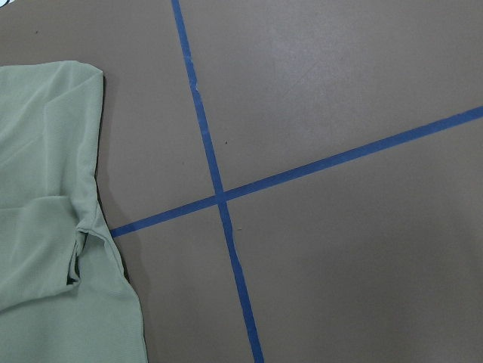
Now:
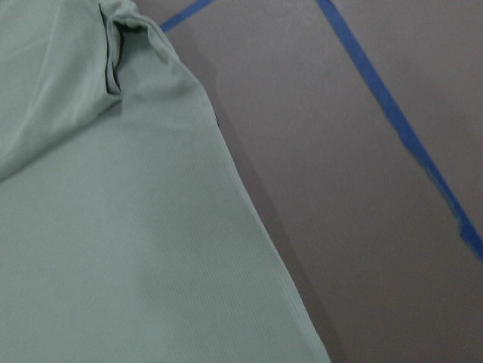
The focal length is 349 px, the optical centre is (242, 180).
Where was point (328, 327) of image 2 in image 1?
out of view
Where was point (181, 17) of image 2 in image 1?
[133, 230]
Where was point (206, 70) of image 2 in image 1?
[142, 284]
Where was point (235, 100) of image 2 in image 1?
[158, 317]
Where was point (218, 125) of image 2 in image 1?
[143, 334]
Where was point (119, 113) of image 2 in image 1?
[75, 296]
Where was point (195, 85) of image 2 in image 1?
[131, 297]
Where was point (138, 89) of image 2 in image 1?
[91, 282]
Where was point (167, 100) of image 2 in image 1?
[111, 301]
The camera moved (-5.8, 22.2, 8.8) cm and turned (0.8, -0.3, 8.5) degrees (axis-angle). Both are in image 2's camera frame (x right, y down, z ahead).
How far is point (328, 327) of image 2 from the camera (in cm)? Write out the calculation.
Match in image 1: out of view, so can't triangulate
Depth ≈ 22.3 cm
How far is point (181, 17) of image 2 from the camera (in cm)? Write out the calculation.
Match in image 1: (133, 230)
Lens distortion: small
With the camera's turn undone = (133, 230) rotated by (-0.8, 0.3, -8.5) degrees = (144, 250)
Disparity in y = 250 - 17 = 233 px
Pixels from centre = 250 - 180 = 70 px
Depth = (focal length × move down - pixels from centre × move ahead) / disparity = (349 × 22.2 - 70 × 8.8) / 233 = (7747.8 - 616) / 233 = 7131.8 / 233 = 30.6 cm
